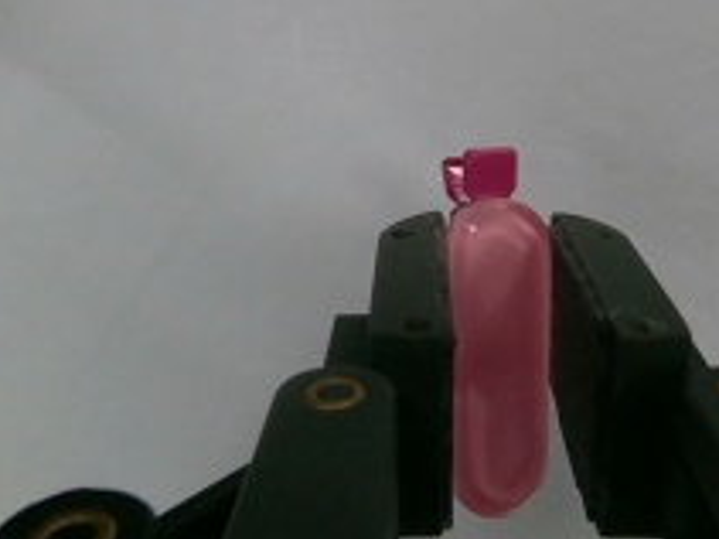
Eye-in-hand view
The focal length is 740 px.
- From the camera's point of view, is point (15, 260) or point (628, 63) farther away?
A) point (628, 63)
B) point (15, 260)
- B
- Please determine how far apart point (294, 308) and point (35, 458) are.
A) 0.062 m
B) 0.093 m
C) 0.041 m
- A
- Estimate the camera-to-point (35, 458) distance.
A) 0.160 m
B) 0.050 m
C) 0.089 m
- A
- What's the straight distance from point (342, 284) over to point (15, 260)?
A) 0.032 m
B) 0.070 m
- B
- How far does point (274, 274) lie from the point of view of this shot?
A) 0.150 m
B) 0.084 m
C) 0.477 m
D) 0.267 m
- A
